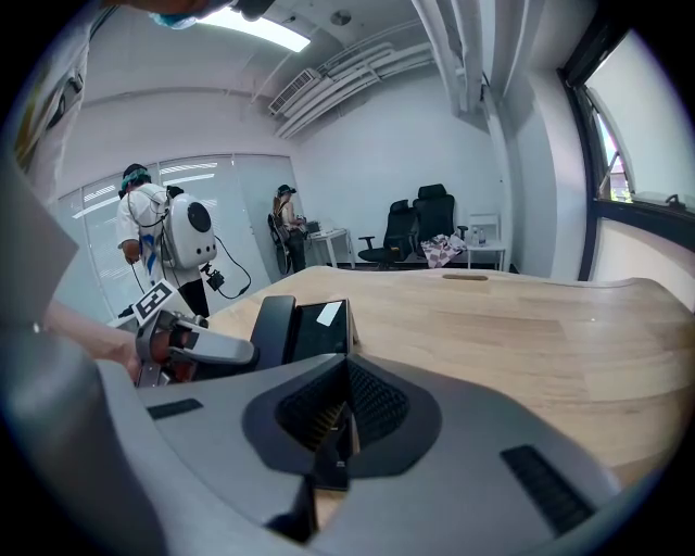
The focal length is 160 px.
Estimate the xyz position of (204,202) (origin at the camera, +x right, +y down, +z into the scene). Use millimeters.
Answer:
(-2006, -1009, 1772)

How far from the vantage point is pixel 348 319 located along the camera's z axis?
0.578ft

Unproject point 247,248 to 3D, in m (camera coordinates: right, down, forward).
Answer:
(-1.568, -0.408, 2.323)

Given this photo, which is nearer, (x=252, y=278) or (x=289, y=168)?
(x=252, y=278)

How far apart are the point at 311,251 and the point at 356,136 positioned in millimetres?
2244

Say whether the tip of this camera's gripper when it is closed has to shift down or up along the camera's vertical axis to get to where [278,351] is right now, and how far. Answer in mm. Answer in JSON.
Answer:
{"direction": "down", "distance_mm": 32}

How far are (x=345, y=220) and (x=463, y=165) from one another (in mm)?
1947

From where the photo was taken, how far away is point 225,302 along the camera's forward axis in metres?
2.11

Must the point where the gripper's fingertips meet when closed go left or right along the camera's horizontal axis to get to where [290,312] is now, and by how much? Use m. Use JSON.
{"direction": "left", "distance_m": 0.064}

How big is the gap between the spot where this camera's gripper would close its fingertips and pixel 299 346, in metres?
0.08

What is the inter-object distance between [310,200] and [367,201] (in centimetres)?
126.3

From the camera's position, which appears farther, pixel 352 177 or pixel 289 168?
pixel 289 168

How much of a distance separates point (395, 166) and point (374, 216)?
80.4 cm

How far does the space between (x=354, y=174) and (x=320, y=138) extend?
1.05 meters

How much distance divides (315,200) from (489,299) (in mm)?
3217

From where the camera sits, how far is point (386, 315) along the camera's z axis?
318 millimetres

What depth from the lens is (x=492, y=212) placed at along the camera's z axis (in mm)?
1521

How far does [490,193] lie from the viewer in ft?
4.81

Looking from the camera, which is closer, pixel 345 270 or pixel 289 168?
pixel 345 270

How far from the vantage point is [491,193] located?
1.46 meters

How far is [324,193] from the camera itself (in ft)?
9.29

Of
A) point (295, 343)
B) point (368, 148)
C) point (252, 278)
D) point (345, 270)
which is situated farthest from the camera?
point (252, 278)

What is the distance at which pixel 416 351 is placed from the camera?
0.716 ft

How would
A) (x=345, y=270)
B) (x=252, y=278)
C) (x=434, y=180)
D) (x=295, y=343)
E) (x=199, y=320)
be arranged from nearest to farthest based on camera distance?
(x=295, y=343)
(x=199, y=320)
(x=345, y=270)
(x=434, y=180)
(x=252, y=278)

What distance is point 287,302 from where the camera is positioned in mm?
206

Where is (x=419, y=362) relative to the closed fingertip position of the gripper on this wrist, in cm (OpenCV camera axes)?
(10.5, 6.7, 9.2)

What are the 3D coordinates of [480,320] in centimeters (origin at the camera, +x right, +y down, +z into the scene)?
(22.6, 7.9, 23.0)
